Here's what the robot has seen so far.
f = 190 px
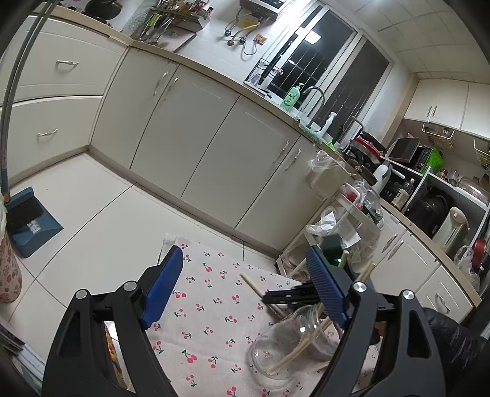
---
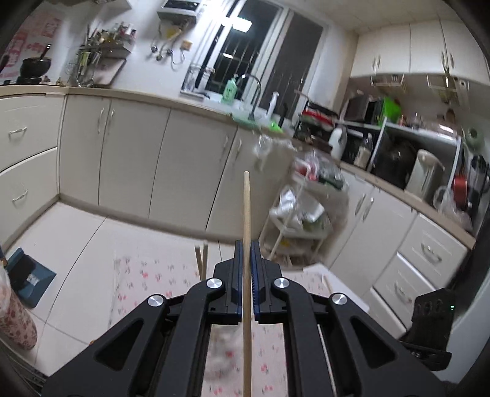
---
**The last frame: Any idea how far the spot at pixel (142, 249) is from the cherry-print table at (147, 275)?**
70.2 cm

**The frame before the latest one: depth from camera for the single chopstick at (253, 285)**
30.8 cm

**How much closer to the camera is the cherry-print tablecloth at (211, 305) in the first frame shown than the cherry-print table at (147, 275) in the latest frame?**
9.2 cm

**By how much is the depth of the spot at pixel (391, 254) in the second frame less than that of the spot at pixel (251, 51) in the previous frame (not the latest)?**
45.4 cm

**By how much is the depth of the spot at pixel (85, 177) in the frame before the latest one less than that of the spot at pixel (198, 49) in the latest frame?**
38.2 cm

